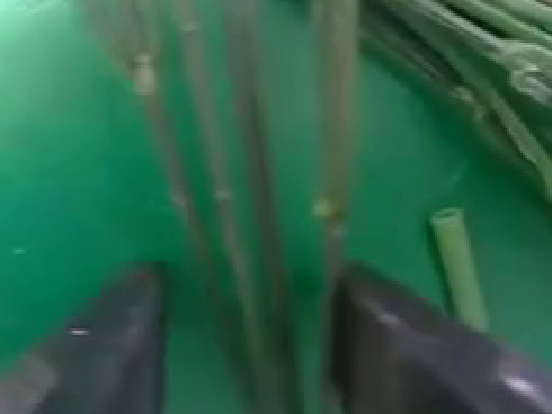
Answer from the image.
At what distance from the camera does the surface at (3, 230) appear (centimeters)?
10.0
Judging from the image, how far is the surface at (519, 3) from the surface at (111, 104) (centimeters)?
5.6
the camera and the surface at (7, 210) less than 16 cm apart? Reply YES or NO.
YES
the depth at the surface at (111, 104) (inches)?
4.0
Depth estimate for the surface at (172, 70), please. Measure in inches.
3.8
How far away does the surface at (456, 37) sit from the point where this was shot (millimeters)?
99
